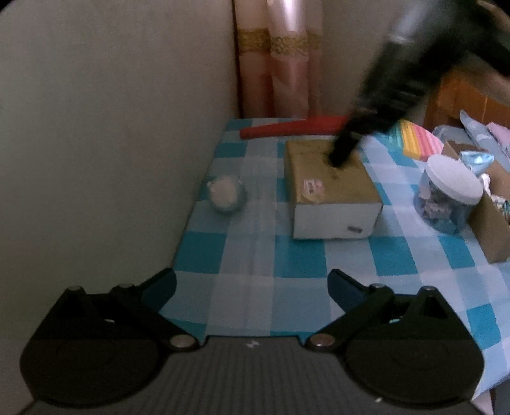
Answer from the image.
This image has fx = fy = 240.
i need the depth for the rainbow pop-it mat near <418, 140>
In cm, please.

42.2

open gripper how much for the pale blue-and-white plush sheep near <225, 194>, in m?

0.045

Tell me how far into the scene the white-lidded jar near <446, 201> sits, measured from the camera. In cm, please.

22.3

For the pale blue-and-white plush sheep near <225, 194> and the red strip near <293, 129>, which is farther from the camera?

red strip

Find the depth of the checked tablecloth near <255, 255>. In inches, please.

9.8

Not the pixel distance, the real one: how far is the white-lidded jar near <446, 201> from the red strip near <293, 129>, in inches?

12.2

